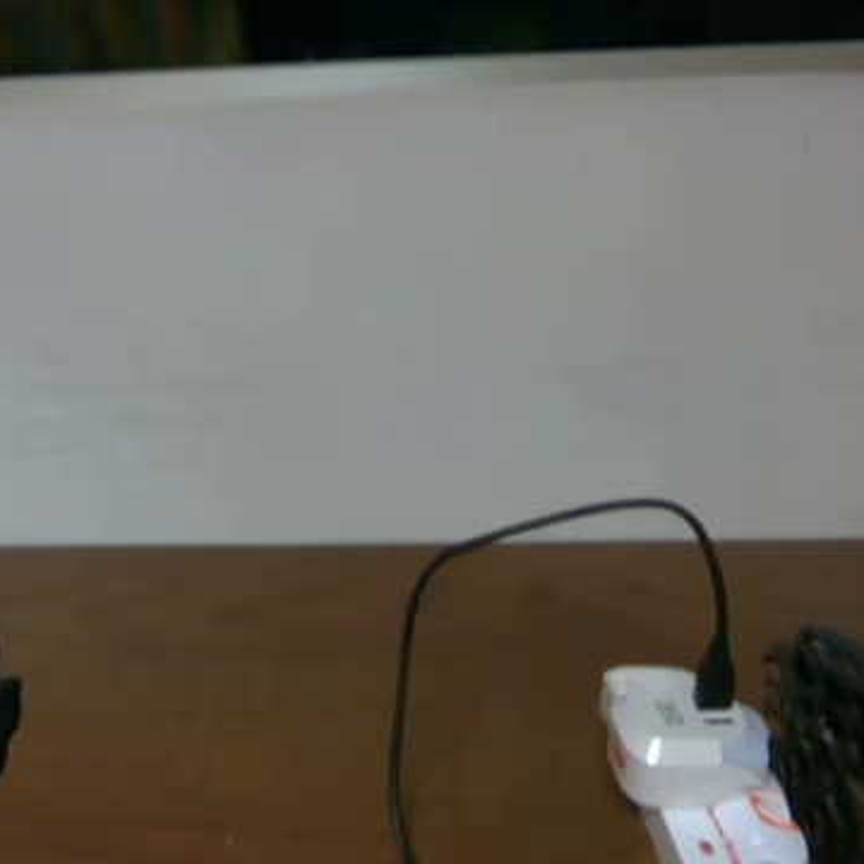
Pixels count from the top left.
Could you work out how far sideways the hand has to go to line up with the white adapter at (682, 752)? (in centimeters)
Close to 13.8 centimeters right.
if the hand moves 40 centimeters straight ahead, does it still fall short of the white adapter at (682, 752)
No
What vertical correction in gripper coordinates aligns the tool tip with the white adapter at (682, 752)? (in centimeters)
Shift 20.4 centimeters down.
